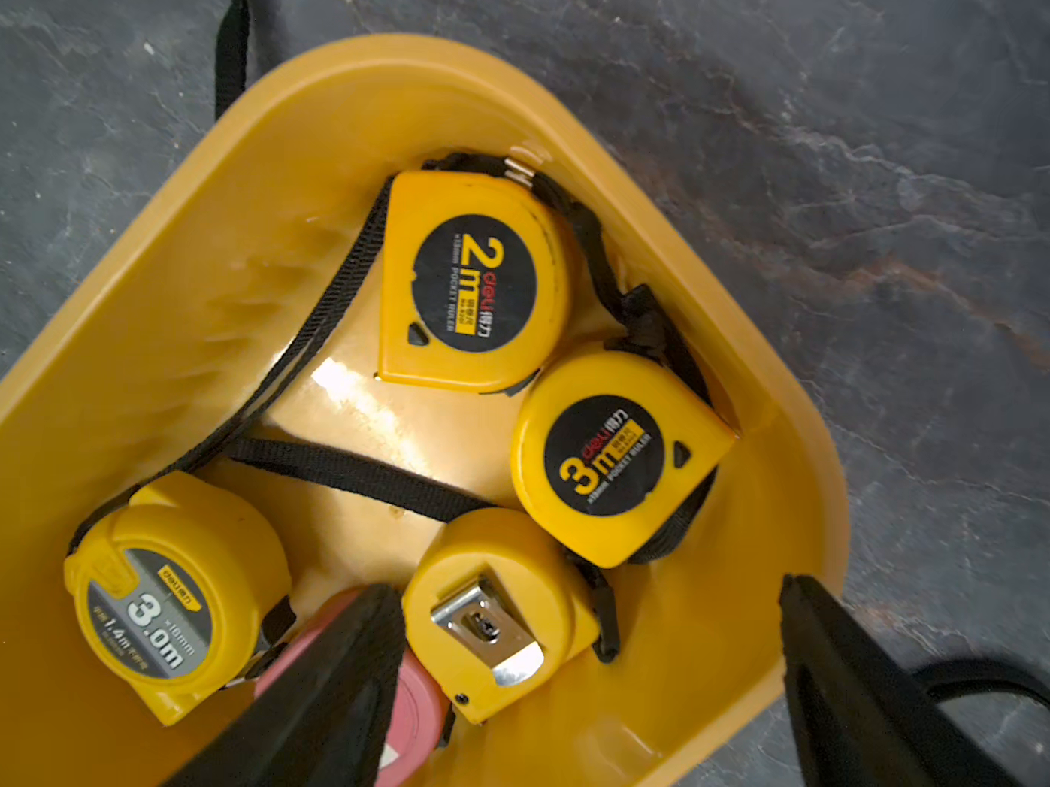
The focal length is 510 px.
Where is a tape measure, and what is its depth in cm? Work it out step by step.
Position in the image: (178, 579)
Opposite edges: (121, 507), (244, 673)
Span in pixels = √((244 − 121)² + (673 − 507)²) = 207 px
Real span ≈ 6.0 cm
Distance from the camera = focal length × real span ÷ span in pixels = 510 × 6.0 ÷ 207 = 14.8 cm
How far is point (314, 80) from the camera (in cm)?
10.2
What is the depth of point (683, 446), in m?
0.15
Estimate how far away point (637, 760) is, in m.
0.12
